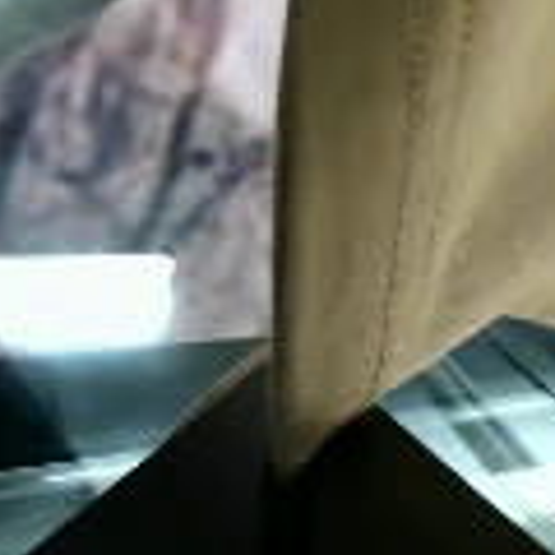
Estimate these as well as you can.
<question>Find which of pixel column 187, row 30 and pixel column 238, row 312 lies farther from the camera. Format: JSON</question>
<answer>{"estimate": "pixel column 238, row 312"}</answer>
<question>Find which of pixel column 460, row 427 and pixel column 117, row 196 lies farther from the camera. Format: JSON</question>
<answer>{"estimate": "pixel column 460, row 427"}</answer>
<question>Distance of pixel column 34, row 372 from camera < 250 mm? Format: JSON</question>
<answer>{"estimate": false}</answer>
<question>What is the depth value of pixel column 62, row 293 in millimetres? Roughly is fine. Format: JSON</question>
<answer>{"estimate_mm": 301}</answer>
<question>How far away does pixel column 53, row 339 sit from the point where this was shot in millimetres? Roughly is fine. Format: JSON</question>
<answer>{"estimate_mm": 309}</answer>
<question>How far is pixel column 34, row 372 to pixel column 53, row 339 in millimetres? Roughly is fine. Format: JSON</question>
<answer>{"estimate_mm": 12}</answer>
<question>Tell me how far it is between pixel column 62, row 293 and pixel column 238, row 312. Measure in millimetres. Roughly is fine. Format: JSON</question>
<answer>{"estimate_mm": 59}</answer>
